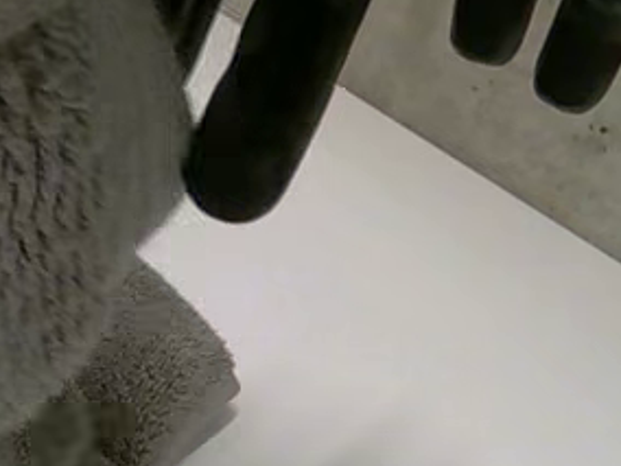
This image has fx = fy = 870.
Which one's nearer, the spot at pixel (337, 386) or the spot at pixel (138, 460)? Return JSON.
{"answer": "spot at pixel (138, 460)"}
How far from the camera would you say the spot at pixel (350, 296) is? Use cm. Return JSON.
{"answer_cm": 50.3}
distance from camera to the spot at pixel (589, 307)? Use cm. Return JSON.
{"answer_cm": 59.9}
